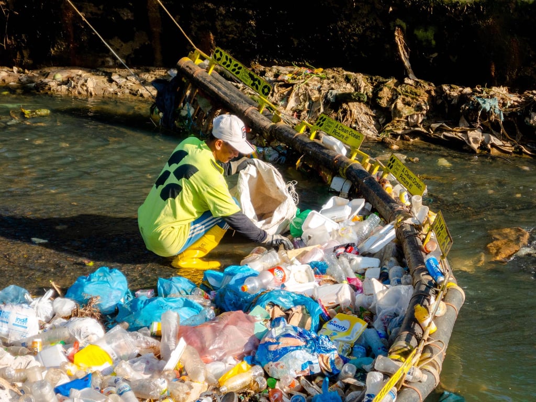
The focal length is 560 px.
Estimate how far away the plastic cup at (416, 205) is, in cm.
551.6
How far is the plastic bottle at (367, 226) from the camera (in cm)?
560.2
